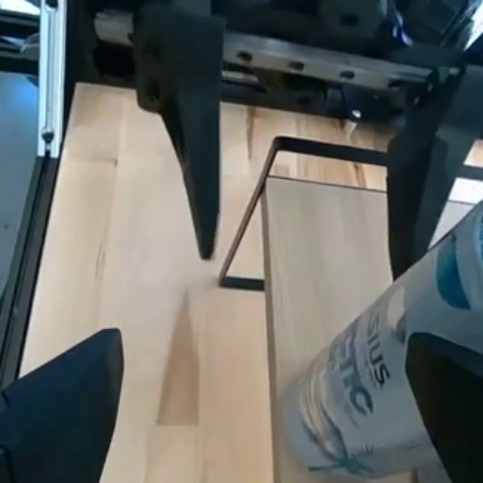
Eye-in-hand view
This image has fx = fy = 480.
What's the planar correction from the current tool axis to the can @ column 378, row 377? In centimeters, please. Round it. 3 to the right, then 3 down
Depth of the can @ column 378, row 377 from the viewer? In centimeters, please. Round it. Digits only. 14
